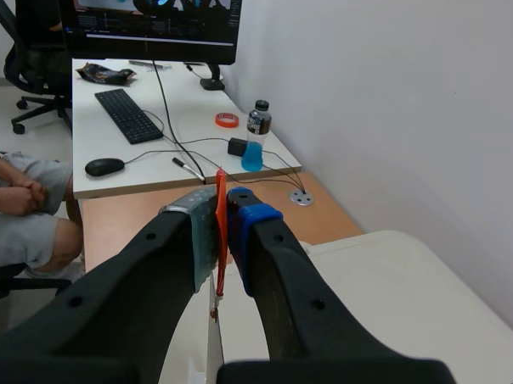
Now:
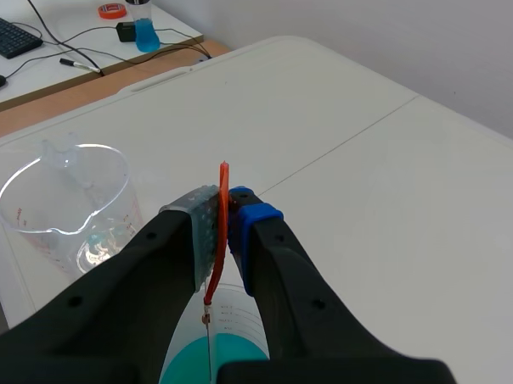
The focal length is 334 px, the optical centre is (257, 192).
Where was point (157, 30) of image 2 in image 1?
[263, 152]
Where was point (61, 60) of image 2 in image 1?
[174, 159]
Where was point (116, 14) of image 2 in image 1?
[229, 124]
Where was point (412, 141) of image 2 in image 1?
out of view
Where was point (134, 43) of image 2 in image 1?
[240, 159]
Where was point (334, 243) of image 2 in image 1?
out of view
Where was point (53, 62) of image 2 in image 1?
[166, 158]
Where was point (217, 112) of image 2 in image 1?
hidden
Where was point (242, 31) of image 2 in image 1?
[342, 181]
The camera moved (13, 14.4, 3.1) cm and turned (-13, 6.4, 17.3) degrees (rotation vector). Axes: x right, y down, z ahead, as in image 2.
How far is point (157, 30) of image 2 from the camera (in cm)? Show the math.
Same point in image 1: (263, 152)
Lens distortion: small
Corrected for the turn = (263, 152) rotated by (13, -6.4, -17.3) degrees = (200, 78)
Parallax in y = 78 − 30 = 48 px
Pixels from centre = 78 − 192 = -114 px
Depth = (focal length × move down − pixels from centre × move ahead) ÷ parallax = (334 × 14.4 − (-114) × 3.1) ÷ 48 = (4809.6 − (-353.4)) ÷ 48 = 5163 ÷ 48 = 107.6 cm
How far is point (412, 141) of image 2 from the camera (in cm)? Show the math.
Same point in image 1: out of view, so can't triangulate
Estimated depth ≈ 41.7 cm
